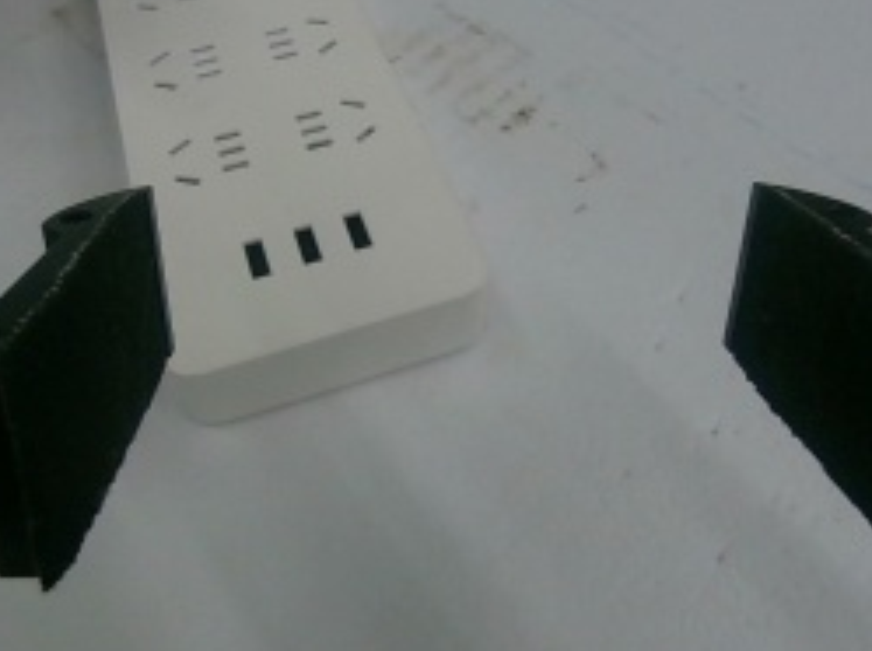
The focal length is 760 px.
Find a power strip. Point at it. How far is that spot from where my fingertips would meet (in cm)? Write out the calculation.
Where the fingertips would meet: pixel (448, 316), depth ~ 11.2 cm
Power strip: pixel (323, 264), depth ~ 20.1 cm
Forward = object depth - fingertip depth = 20.1 - 11.2 = 8.9 cm
Right of the fingertips ~ -2.6 cm
Down from the fingertips ~ -0.9 cm
Distance = sqrt(forward**2 + right**2 + down**2) = sqrt(8.9**2 + (-2.6)**2 + (-0.9)**2) = 9.3 cm
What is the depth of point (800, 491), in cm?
19.4
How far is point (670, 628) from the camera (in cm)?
17.7
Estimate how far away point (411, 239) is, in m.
0.205
